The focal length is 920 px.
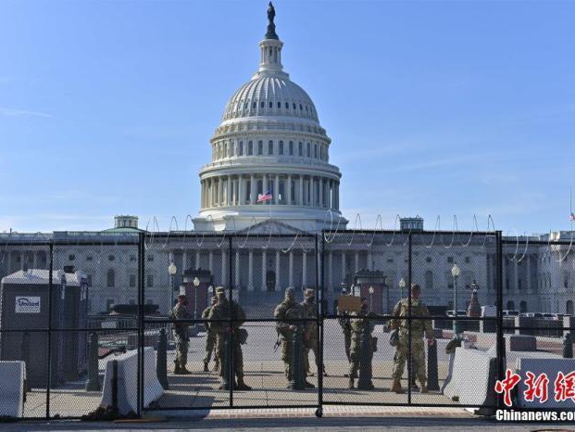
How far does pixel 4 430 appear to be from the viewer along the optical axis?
53.4 ft

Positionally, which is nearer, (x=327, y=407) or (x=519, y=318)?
(x=327, y=407)

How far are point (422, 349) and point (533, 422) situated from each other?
13.0 feet

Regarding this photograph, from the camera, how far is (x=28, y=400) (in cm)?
1985

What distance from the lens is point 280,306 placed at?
71.2 feet

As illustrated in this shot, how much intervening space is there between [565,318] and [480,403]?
88.7 feet

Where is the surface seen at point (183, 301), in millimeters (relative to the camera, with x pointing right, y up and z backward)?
(-3020, -2495, -26858)

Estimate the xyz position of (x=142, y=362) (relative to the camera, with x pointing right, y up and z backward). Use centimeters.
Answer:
(-282, -283, -1792)

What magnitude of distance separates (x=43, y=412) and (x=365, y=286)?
37.7 m

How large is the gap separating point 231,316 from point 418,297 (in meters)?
4.46

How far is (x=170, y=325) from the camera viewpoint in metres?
41.0

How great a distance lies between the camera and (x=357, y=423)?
54.9ft

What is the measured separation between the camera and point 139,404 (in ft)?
57.7

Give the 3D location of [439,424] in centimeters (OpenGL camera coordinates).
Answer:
(275, -376, -1668)

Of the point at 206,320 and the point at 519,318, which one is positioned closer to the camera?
the point at 206,320

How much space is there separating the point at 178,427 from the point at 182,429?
0.26 meters

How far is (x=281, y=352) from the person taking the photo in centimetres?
3306

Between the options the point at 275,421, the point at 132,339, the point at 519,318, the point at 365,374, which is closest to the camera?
the point at 275,421

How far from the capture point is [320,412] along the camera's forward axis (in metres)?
17.4

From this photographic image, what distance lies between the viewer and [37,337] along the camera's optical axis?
2226 centimetres

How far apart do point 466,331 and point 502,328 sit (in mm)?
36339

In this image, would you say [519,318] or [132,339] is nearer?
[132,339]

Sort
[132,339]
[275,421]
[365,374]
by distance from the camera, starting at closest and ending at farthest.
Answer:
[275,421] → [365,374] → [132,339]
